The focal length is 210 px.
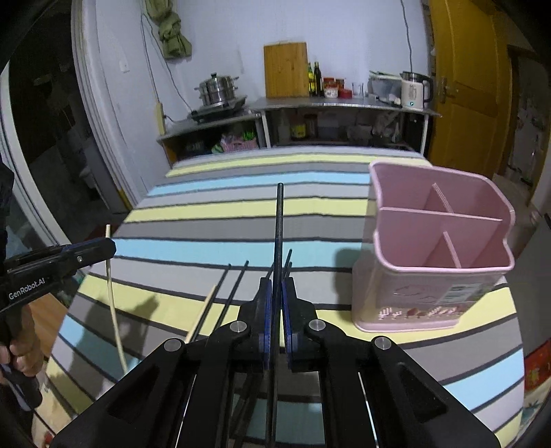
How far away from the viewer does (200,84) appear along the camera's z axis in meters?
1.10

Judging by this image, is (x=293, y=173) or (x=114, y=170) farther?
(x=114, y=170)

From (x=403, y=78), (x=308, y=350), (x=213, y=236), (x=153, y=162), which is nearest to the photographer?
(x=308, y=350)

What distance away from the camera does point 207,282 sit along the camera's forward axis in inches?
10.73

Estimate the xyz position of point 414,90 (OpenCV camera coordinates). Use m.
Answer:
(0.800, -0.797, 0.796)

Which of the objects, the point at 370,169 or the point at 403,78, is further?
the point at 403,78

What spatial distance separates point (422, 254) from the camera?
163 mm

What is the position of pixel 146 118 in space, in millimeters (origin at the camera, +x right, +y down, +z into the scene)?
(-833, -743, 1055)

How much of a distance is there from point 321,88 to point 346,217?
4.480 ft

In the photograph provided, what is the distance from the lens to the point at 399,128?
1256 mm

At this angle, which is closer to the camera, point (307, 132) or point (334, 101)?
point (334, 101)

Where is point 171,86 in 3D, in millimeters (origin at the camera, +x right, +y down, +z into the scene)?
(-793, -1129, 1223)

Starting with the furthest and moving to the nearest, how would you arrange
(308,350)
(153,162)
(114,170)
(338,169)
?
1. (153,162)
2. (114,170)
3. (338,169)
4. (308,350)

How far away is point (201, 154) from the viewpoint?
54.41 inches

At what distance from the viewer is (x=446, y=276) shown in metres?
0.11

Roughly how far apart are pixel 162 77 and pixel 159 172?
0.76m

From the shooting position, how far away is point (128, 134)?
0.96 meters

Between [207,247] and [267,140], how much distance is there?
106.1cm

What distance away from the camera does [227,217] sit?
14.62 inches

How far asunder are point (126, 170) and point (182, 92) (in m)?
0.85

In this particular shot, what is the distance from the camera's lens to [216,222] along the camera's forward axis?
365 millimetres

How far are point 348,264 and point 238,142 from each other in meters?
1.17

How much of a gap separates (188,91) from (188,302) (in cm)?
177.5
